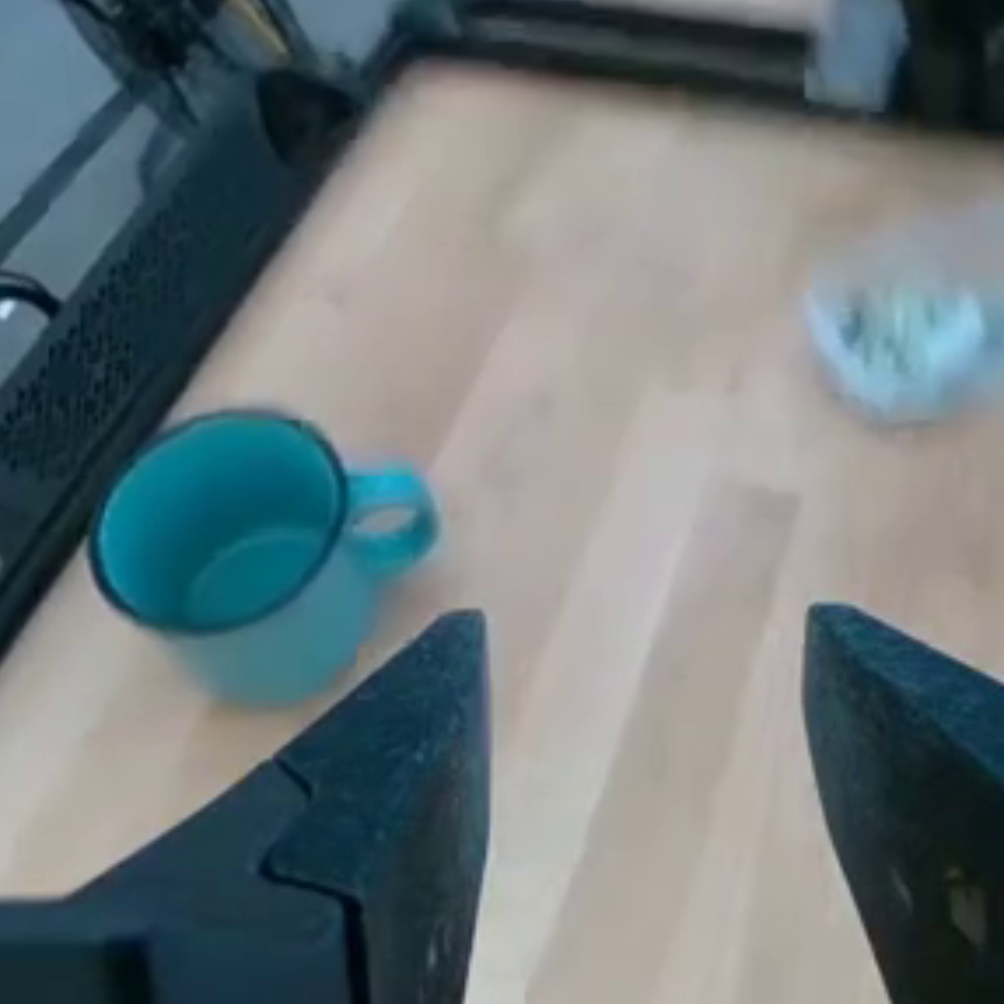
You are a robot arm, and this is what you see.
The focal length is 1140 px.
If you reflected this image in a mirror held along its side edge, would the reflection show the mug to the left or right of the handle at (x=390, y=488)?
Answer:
right
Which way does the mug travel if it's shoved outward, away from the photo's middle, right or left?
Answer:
left
